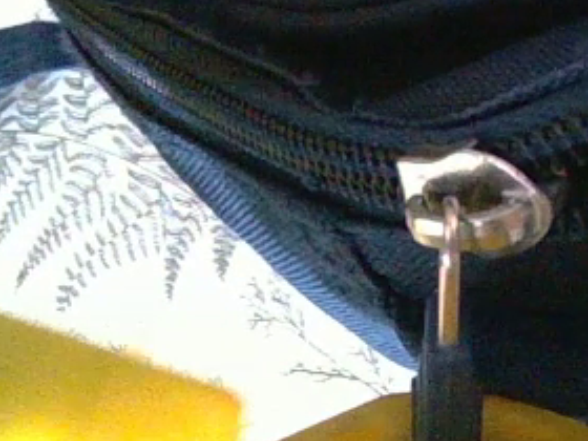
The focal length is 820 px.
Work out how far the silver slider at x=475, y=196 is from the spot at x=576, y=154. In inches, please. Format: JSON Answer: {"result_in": 0.4}
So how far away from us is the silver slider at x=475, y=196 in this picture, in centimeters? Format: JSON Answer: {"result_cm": 8.2}
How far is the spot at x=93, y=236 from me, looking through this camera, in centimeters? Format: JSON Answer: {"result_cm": 25.6}
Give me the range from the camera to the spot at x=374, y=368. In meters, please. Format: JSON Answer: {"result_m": 0.191}
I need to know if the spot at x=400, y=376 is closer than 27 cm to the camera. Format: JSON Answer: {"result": true}
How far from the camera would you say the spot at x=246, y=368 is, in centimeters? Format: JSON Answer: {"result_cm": 21.5}
